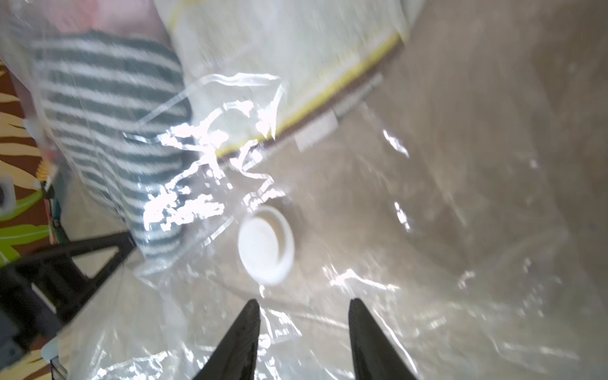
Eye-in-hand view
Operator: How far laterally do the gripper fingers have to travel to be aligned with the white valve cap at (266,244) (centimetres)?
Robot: left: 2.7
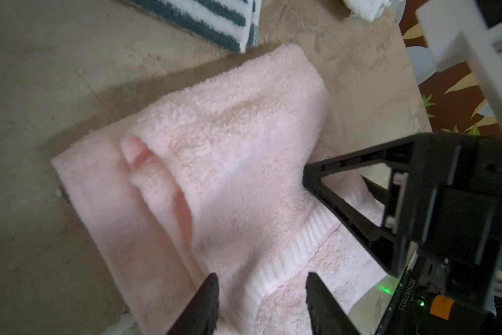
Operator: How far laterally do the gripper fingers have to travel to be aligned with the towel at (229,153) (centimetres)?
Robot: left: 1.9
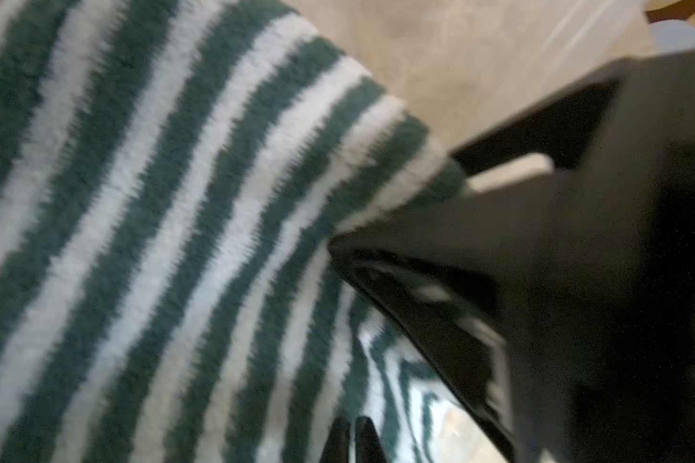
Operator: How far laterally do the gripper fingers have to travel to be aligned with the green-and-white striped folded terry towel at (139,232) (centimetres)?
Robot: left: 6.0
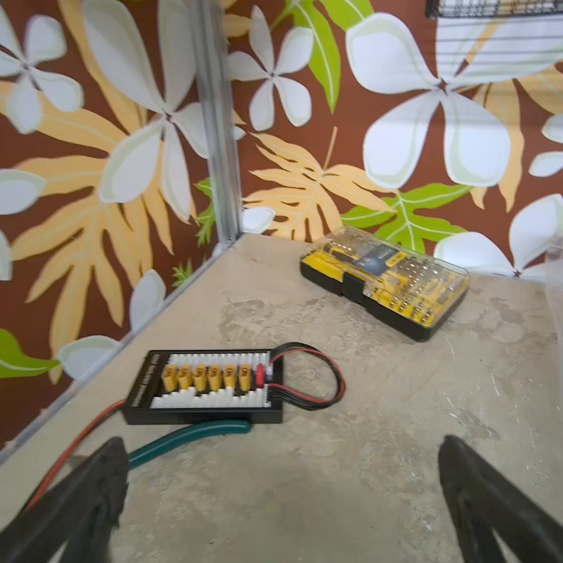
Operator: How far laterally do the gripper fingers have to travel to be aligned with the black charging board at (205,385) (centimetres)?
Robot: left: 7.6
